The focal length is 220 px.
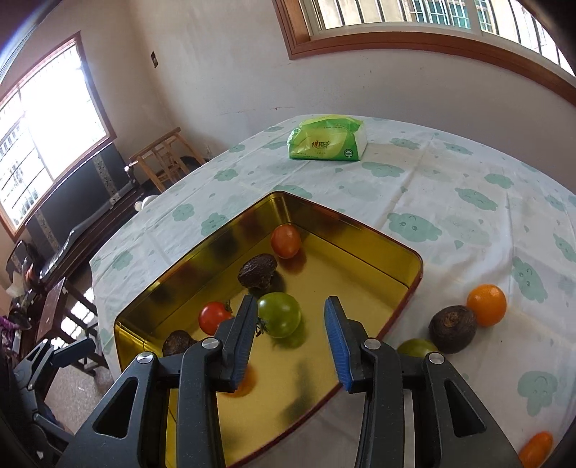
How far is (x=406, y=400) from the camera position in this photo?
114mm

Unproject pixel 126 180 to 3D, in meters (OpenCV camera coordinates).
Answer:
(-1.790, -0.696, 1.892)

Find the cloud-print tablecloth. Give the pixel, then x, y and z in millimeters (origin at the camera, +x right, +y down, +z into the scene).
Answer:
(450, 180), at (247, -98, 264)

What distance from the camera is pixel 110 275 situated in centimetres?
30.0

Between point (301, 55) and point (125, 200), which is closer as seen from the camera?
point (301, 55)

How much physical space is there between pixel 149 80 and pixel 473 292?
313.3cm

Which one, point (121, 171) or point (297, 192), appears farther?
point (121, 171)

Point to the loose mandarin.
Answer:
[486, 304]

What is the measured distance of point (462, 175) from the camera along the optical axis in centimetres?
26.5

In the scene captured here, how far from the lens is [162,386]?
0.061 m

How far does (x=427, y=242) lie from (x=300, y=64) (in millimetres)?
933

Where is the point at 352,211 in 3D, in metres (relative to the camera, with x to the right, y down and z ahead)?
(0.078, -0.040, 0.263)

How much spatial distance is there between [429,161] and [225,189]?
1.216 feet

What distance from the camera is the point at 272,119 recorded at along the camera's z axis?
3.564 ft

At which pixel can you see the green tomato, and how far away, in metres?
(280, 314), 0.159 metres

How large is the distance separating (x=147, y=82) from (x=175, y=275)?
293.0 centimetres

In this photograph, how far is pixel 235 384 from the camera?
0.216 feet

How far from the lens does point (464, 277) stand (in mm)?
163

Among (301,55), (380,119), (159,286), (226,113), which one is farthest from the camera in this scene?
(226,113)

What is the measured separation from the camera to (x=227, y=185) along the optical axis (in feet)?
1.286
